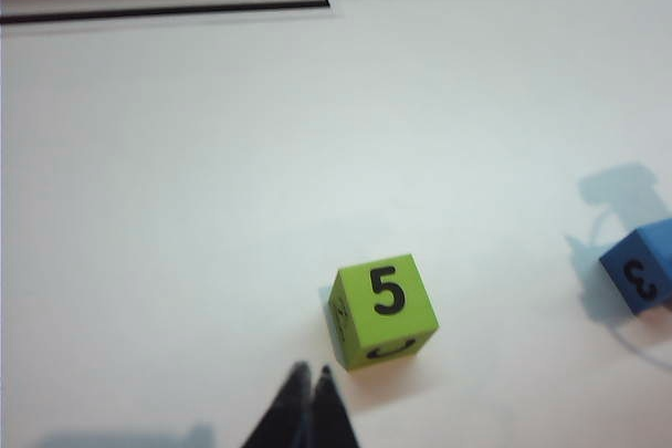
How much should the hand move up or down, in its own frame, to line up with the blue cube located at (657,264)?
Down by 5.6 in.

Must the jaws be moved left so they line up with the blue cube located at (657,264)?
Nope.

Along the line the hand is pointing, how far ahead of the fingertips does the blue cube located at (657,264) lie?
Approximately 8.7 in.

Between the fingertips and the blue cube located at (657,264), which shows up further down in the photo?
The fingertips.

